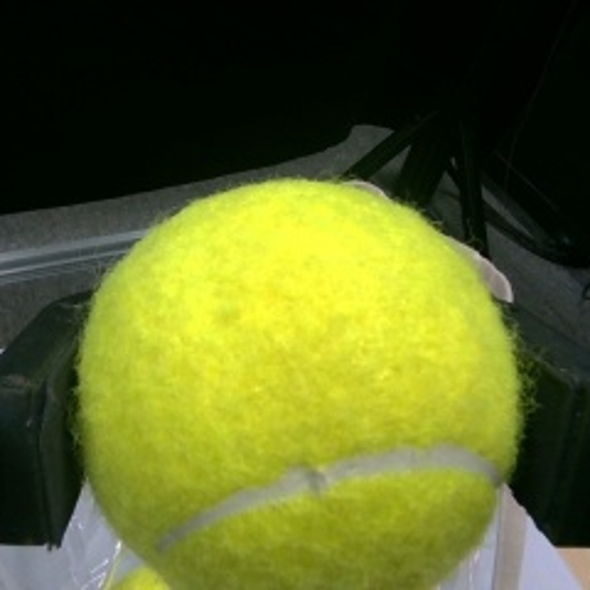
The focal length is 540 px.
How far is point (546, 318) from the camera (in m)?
1.321
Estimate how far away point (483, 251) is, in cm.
133.1
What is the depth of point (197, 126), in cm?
122.2
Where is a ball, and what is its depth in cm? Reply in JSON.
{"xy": [301, 379], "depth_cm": 6.0}
